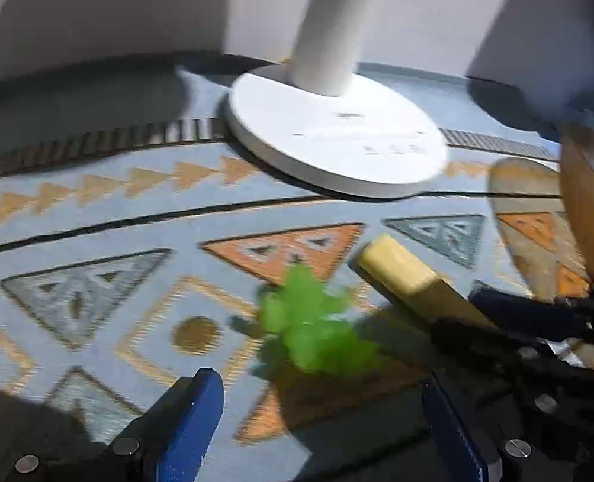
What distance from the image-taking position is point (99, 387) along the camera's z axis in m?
0.11

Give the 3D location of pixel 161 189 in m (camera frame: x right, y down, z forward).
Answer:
(-0.070, -0.028, 0.179)

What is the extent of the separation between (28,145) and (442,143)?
0.28 meters

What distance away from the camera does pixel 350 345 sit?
0.14 metres

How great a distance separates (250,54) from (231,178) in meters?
0.16

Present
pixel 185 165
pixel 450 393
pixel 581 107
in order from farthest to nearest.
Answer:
1. pixel 581 107
2. pixel 185 165
3. pixel 450 393

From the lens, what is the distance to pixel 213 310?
14.1 cm

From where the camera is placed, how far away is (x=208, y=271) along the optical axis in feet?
0.50

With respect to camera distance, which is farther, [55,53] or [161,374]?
[55,53]

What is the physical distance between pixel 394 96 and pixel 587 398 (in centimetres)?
26.3

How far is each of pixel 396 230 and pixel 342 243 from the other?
0.04 metres

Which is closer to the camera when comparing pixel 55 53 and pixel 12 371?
pixel 12 371

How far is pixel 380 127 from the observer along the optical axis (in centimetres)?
23.6

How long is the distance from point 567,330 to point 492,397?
47 millimetres

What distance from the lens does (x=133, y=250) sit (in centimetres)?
15.1

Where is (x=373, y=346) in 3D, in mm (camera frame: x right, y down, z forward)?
(32, 43, 144)

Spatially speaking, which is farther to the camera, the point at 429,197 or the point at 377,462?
the point at 429,197

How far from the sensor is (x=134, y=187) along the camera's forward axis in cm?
17.6

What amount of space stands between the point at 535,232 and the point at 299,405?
0.738 feet

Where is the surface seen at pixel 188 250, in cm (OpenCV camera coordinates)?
(-4.9, 0.4, 15.8)

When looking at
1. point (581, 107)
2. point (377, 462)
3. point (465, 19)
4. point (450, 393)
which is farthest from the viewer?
point (581, 107)

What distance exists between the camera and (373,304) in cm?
15.9

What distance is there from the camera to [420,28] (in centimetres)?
30.3
